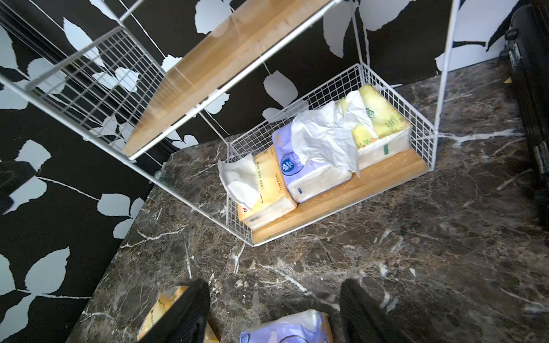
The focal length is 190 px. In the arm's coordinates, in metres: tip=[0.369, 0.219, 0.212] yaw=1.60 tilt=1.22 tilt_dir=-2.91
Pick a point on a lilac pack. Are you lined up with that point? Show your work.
Lilac pack: pixel (311, 175)
Spot straight below the gripper: (353, 325)
Offset right in the image ~ -0.005 m
Offset up in the image ~ 0.167 m
Image right, in the arm's axes = (cos(yaw), sin(yaw)) = (cos(1.60), sin(1.60)) = (-0.029, 1.000)
Image up, in the arm's axes = (-sin(yaw), cos(yaw)) = (-1.000, -0.029)
Move = offset right * image right + offset up * image up = -0.005 * (-0.029, 1.000) + 0.167 * (-1.000, -0.029) = (-0.167, -0.010) m
New position = tip + move = (0.369, 0.219) + (-0.167, -0.010) = (0.202, 0.209) m
Distance to move = sqrt((-0.167)**2 + (-0.010)**2) = 0.167 m
Lined up (within 0.02 m)? 0.167 >= 0.02, so no
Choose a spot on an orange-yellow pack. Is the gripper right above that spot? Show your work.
Orange-yellow pack: pixel (266, 190)
Spot straight below the gripper: (353, 325)
Offset right in the image ~ -0.083 m
Offset up in the image ~ 0.166 m
Image right, in the arm's axes = (cos(yaw), sin(yaw)) = (cos(1.60), sin(1.60)) = (-0.029, 1.000)
Image up, in the arm's axes = (-sin(yaw), cos(yaw)) = (-1.000, -0.029)
Move = offset right * image right + offset up * image up = -0.083 * (-0.029, 1.000) + 0.166 * (-1.000, -0.029) = (-0.164, -0.088) m
New position = tip + move = (0.369, 0.219) + (-0.164, -0.088) = (0.205, 0.131) m
Distance to move = sqrt((-0.164)**2 + (-0.088)**2) = 0.186 m
Lined up (within 0.02 m)? 0.186 >= 0.02, so no
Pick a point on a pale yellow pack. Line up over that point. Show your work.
Pale yellow pack: pixel (380, 127)
Spot straight below the gripper: (353, 325)
Offset right in the image ~ 0.105 m
Offset up in the image ~ 0.212 m
Image right, in the arm's axes = (cos(yaw), sin(yaw)) = (cos(1.60), sin(1.60)) = (-0.029, 1.000)
Image up, in the arm's axes = (-sin(yaw), cos(yaw)) = (-1.000, -0.029)
Move = offset right * image right + offset up * image up = 0.105 * (-0.029, 1.000) + 0.212 * (-1.000, -0.029) = (-0.215, 0.099) m
New position = tip + move = (0.369, 0.219) + (-0.215, 0.099) = (0.154, 0.318) m
Distance to move = sqrt((-0.215)**2 + 0.099**2) = 0.237 m
Lined up to begin with (within 0.02 m)? 0.237 >= 0.02, so no
